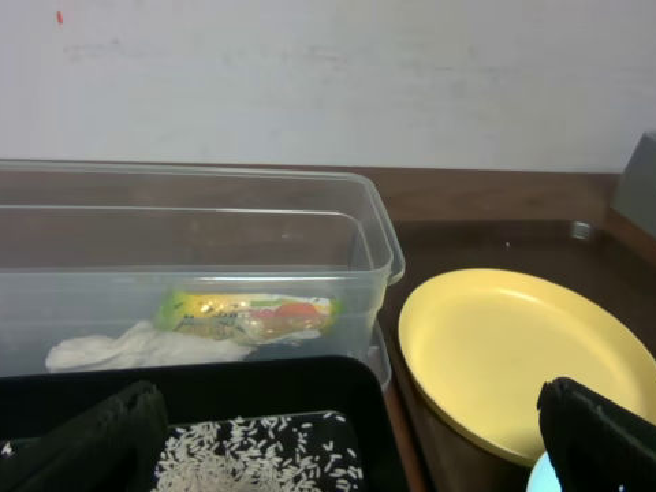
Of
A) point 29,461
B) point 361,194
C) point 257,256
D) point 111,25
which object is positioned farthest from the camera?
point 111,25

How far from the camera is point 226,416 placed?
26.7 centimetres

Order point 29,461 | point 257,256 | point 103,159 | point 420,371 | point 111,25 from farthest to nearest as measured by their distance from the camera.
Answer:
point 103,159 → point 111,25 → point 257,256 → point 420,371 → point 29,461

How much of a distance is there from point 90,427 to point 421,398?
9.62 inches

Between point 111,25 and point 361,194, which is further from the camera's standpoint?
point 111,25

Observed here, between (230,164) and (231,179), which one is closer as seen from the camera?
(231,179)

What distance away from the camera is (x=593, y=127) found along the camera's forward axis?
614mm

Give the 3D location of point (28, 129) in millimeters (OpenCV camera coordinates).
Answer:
(-355, -138, 540)

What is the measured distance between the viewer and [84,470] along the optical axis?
0.242 feet

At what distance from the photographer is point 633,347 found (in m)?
0.313

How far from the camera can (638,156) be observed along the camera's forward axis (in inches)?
20.62

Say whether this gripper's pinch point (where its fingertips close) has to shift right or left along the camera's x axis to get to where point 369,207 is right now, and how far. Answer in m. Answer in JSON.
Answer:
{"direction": "right", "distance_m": 0.025}

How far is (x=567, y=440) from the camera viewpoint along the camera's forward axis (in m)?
0.080

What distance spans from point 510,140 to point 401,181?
0.574 feet

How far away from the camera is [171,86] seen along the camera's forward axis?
1.740 ft

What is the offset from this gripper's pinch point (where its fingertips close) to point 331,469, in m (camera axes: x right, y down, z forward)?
(-0.002, 0.090, 0.149)

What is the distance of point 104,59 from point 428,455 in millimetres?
519

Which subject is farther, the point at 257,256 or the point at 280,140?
the point at 280,140

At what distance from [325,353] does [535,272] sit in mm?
246

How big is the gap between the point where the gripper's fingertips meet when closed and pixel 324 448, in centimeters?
18.0

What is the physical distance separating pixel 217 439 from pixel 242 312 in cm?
8.0

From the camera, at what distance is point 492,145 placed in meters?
0.611

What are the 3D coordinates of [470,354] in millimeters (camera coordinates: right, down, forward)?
(105, 80, 321)

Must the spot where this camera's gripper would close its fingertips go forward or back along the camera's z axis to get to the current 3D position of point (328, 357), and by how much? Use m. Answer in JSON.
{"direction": "forward", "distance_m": 0.166}

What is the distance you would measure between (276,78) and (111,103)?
7.72 inches

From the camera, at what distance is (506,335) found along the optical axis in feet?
1.117

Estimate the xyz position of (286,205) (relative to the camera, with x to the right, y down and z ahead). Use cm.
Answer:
(-3.2, -3.1, 34.5)
